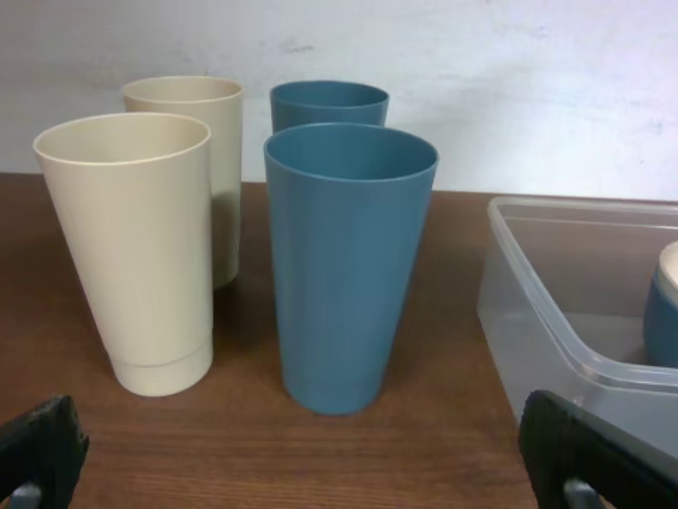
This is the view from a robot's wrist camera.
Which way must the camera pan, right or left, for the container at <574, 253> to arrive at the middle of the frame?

Right.

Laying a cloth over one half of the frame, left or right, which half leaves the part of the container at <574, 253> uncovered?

Left.

